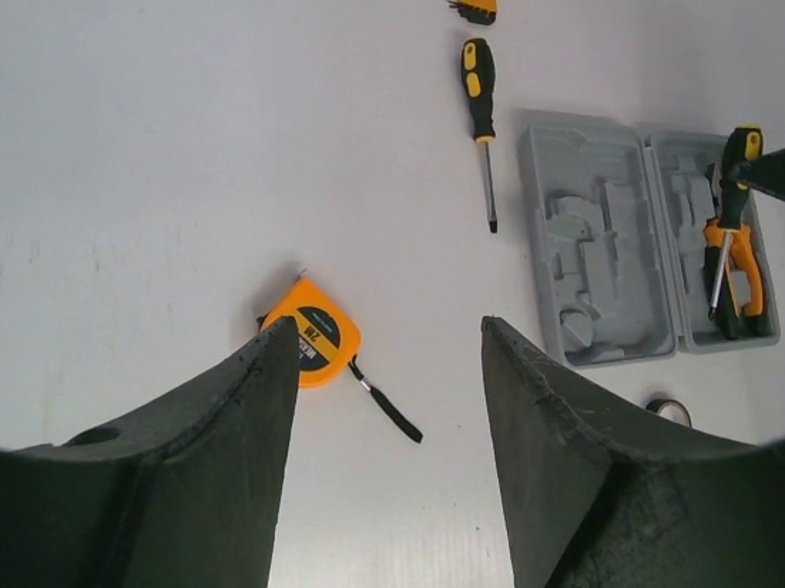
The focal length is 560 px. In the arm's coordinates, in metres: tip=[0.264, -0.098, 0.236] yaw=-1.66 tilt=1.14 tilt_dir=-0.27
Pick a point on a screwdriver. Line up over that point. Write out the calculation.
Screwdriver: pixel (476, 63)
Where the gripper would land: (268, 367)
Gap right in the picture ≈ 0.149 m
Gap up in the picture ≈ 0.236 m
Picture right, in the arm's axes = (cos(yaw), sin(yaw)) = (cos(-1.66), sin(-1.66)) = (-0.089, -0.996)
Picture up, in the arm's axes = (-sin(yaw), cos(yaw)) = (0.996, -0.089)
Move = gap right * picture right + gap up * picture up = 0.149 * (-0.089, -0.996) + 0.236 * (0.996, -0.089) = (0.222, -0.169) m
Goal = tip + move = (0.264, -0.098) + (0.222, -0.169) = (0.486, -0.267) m
Distance to move = sqrt(0.222^2 + (-0.169)^2) = 0.279 m
Lined up already (within 0.02 m)? 0.279 >= 0.02, so no
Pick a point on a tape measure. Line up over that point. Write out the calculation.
Tape measure: pixel (328, 333)
Where the gripper would land: (268, 367)
Gap right in the picture ≈ 0.034 m
Gap up in the picture ≈ 0.020 m
Picture right, in the arm's axes = (cos(yaw), sin(yaw)) = (cos(-1.66), sin(-1.66)) = (-0.089, -0.996)
Picture up, in the arm's axes = (-sin(yaw), cos(yaw)) = (0.996, -0.089)
Move = gap right * picture right + gap up * picture up = 0.034 * (-0.089, -0.996) + 0.020 * (0.996, -0.089) = (0.017, -0.036) m
Goal = tip + move = (0.264, -0.098) + (0.017, -0.036) = (0.281, -0.134) m
Distance to move = sqrt(0.017^2 + (-0.036)^2) = 0.040 m
Lined up already (within 0.02 m)? 0.040 >= 0.02, so no
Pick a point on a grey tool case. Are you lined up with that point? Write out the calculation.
Grey tool case: pixel (619, 204)
Where the gripper would land: (268, 367)
Gap right in the picture ≈ 0.291 m
Gap up in the picture ≈ 0.139 m
Picture right, in the arm's axes = (cos(yaw), sin(yaw)) = (cos(-1.66), sin(-1.66)) = (-0.089, -0.996)
Picture up, in the arm's axes = (-sin(yaw), cos(yaw)) = (0.996, -0.089)
Move = gap right * picture right + gap up * picture up = 0.291 * (-0.089, -0.996) + 0.139 * (0.996, -0.089) = (0.113, -0.302) m
Goal = tip + move = (0.264, -0.098) + (0.113, -0.302) = (0.377, -0.400) m
Distance to move = sqrt(0.113^2 + (-0.302)^2) = 0.322 m
Lined up (within 0.02 m)? 0.322 >= 0.02, so no
